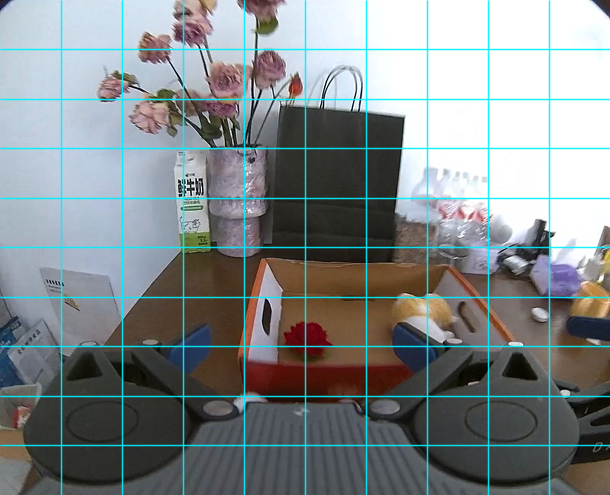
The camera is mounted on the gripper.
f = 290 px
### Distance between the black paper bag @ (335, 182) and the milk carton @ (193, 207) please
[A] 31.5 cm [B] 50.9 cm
A

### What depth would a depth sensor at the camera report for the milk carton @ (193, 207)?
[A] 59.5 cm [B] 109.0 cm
A

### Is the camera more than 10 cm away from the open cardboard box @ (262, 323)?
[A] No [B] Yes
B

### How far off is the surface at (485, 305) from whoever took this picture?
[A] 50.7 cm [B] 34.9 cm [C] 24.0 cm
B

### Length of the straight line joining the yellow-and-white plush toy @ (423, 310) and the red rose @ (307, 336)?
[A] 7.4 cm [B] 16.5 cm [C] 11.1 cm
B

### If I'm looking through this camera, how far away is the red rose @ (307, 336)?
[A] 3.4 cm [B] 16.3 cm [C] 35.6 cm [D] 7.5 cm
C

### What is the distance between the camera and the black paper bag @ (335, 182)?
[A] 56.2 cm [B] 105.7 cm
A

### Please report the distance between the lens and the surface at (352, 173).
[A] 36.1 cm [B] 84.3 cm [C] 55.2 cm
C

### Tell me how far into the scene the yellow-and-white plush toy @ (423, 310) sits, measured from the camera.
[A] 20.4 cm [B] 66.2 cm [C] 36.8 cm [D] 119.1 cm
C

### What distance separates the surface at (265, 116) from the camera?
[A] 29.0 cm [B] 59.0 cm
B

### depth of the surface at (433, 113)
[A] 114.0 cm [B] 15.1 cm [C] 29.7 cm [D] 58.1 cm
D

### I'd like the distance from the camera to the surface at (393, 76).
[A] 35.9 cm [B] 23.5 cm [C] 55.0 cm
C

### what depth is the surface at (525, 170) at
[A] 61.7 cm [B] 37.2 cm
A

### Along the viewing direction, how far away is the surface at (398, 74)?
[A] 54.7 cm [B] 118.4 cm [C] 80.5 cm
A

